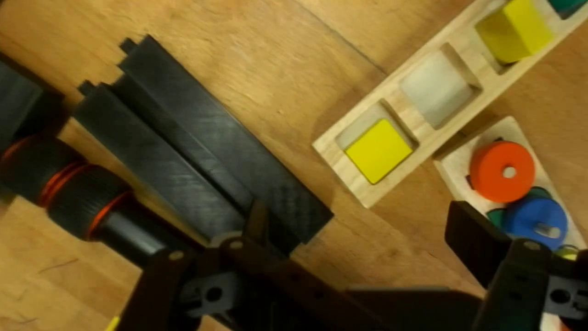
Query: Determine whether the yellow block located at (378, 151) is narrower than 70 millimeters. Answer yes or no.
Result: Yes.
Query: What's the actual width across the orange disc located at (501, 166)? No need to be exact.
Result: 38 millimeters.
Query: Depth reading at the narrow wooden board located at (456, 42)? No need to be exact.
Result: 203 millimeters.
